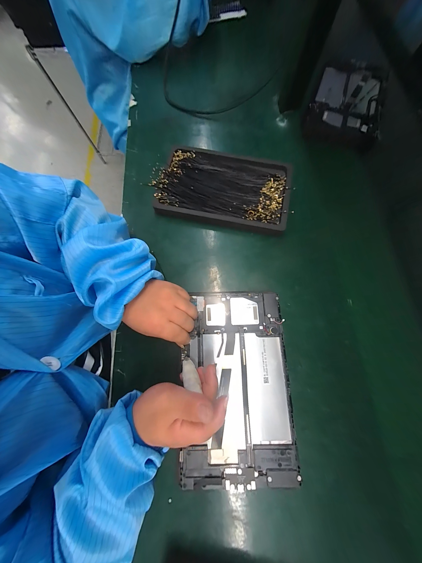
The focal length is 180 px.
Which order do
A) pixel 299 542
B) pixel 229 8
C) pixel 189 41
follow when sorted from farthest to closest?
pixel 229 8
pixel 189 41
pixel 299 542

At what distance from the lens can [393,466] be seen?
246mm

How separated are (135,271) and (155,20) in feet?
2.05

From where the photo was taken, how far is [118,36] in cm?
43.4

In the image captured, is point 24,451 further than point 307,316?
No

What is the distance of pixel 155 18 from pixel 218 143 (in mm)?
315

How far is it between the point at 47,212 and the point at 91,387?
22.8 cm

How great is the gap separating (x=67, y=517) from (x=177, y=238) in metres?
0.35

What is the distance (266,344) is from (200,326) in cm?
10.2

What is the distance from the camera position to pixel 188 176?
13.94 inches

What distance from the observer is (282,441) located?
0.23m

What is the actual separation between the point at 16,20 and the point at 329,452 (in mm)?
1743

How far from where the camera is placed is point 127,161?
15.04 inches

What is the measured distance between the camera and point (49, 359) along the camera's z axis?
0.653 feet

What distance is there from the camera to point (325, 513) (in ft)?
0.76

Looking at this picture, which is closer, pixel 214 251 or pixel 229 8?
pixel 214 251

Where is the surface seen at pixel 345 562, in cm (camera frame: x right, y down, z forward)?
(16.2, 34.0, 21.5)

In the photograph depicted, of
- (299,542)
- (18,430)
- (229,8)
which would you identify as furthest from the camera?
(229,8)

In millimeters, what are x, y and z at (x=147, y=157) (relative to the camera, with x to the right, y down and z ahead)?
(-135, -265, 381)

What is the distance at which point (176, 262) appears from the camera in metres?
0.33

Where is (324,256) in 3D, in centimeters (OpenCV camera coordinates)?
(21.5, -4.8, 33.8)

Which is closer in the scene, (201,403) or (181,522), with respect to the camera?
(201,403)

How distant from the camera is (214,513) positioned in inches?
9.11
